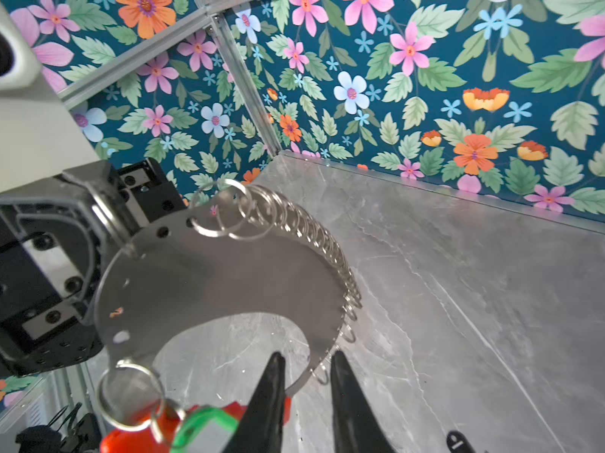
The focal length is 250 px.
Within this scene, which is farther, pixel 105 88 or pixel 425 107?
pixel 105 88

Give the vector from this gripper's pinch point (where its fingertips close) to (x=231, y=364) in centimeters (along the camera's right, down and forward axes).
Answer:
(-12.8, 18.6, 37.3)

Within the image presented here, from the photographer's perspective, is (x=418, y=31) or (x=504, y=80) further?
(x=418, y=31)

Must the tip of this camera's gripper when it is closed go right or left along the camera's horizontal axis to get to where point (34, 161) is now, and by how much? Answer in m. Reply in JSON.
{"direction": "left", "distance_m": 0.130}

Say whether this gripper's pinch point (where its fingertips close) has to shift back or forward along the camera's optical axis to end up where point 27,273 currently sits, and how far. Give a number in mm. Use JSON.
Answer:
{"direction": "forward", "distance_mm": 21}

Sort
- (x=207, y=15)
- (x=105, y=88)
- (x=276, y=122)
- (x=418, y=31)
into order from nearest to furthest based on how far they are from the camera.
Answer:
(x=418, y=31) → (x=105, y=88) → (x=207, y=15) → (x=276, y=122)

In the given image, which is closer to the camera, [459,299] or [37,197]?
[37,197]

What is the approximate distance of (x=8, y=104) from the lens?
11.7 centimetres

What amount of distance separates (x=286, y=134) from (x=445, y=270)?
23.15 inches

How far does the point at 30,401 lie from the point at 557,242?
1.063 metres

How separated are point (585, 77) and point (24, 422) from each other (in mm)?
1112

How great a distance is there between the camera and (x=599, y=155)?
1.162 feet

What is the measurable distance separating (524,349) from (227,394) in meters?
0.447

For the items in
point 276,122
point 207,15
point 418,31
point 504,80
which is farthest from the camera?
point 276,122

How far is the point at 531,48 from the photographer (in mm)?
325

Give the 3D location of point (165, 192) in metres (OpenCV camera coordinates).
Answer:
(-0.092, -0.022, 0.172)

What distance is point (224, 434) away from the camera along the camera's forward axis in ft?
0.820

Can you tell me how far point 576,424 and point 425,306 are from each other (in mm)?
187

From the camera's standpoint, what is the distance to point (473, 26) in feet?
1.137

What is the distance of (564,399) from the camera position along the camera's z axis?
0.299m

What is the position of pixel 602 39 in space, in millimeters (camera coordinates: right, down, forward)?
(348, -204, 282)

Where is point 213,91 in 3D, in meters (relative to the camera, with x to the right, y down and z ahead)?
(-0.248, -0.357, 0.706)

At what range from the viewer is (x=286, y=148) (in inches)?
33.88

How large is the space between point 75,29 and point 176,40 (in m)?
0.182

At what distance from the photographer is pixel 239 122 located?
2.593 feet

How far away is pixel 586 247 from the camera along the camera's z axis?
38.1 centimetres

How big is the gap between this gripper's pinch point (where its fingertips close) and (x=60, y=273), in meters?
0.114
